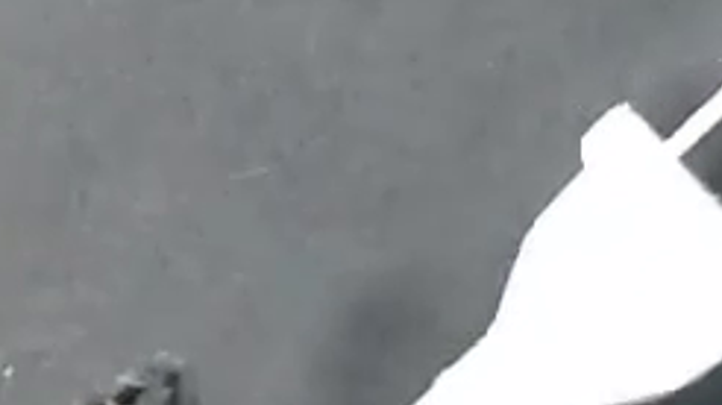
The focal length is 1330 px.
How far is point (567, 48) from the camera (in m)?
0.13
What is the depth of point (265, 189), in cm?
14.0
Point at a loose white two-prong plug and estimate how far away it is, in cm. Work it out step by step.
Location: (609, 312)
Edge pixels: (576, 173), (686, 384)
Size in pixels = sqrt((686 - 576)^2 + (384 - 173)^2) = 238 px
True size: about 2.1 cm
Distance = focal length * true size / size in pixels = 1330 * 2.1 / 238 = 11.7 cm
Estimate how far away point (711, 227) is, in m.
0.12
